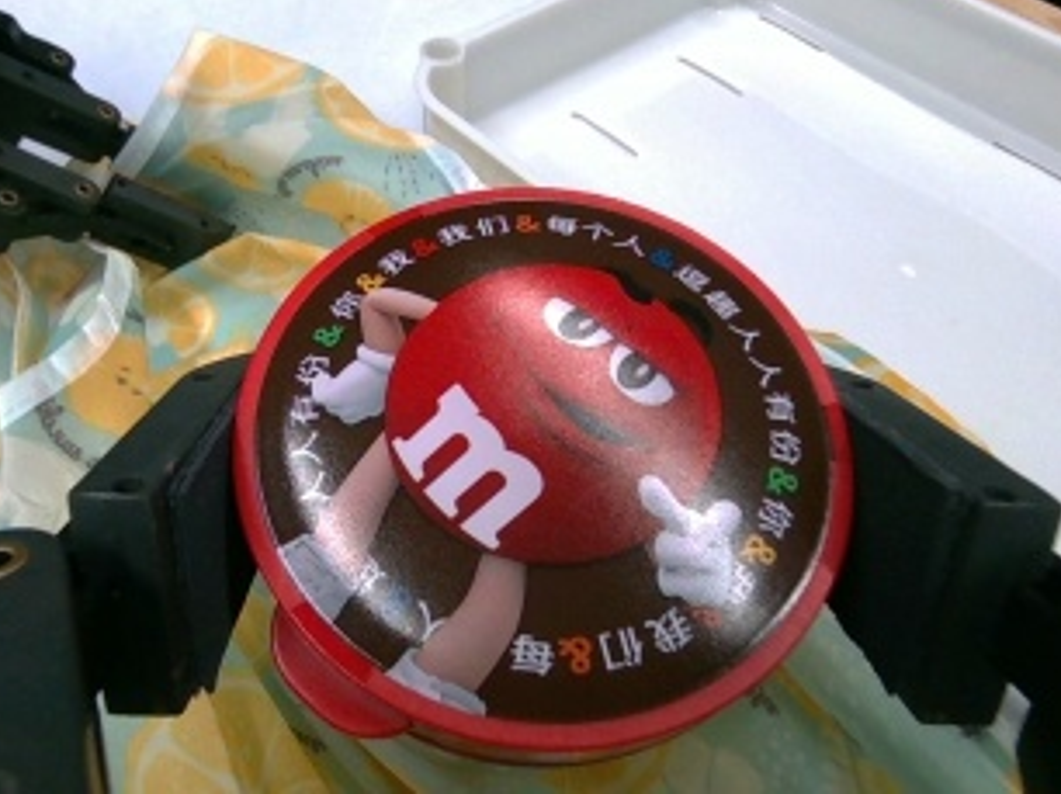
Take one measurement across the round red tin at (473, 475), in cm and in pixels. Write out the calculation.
Real span ≈ 6.8 cm
Edges: (237, 475), (847, 475)
Span in pixels = 847 − 237 = 610 px
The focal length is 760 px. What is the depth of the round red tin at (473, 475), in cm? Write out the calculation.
Distance = focal length × real span / span in pixels = 760 × 6.8 / 610 = 8.5 cm
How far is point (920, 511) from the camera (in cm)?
7.5
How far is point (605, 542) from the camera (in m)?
0.08
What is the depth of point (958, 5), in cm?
28.8
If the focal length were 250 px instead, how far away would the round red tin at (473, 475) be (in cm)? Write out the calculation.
Distance = focal length × real span / span in pixels = 250 × 6.8 / 610 = 2.8 cm
